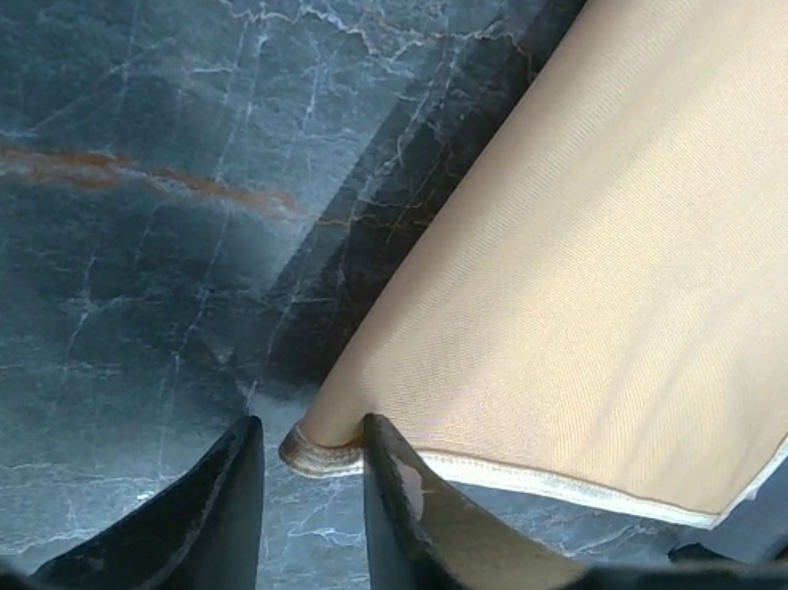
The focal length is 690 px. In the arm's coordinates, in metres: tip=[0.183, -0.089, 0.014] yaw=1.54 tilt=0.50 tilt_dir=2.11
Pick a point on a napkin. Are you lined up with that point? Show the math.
Napkin: pixel (669, 249)
Where the gripper would land: (307, 429)
Offset right in the image ≈ 0.103 m
Offset up in the image ≈ 0.020 m
Image right, in the arm's axes = (cos(yaw), sin(yaw)) = (cos(1.54), sin(1.54)) = (0.031, 1.000)
Image up, in the arm's axes = (-sin(yaw), cos(yaw)) = (-1.000, 0.031)
Move = offset right × image right + offset up × image up = 0.103 × (0.031, 1.000) + 0.020 × (-1.000, 0.031) = (-0.017, 0.104) m
Goal = tip + move = (0.183, -0.089) + (-0.017, 0.104) = (0.166, 0.015) m
Distance to move = √((-0.017)² + 0.104²) = 0.105 m
Lined up (within 0.02 m)? 0.105 ≥ 0.02, so no
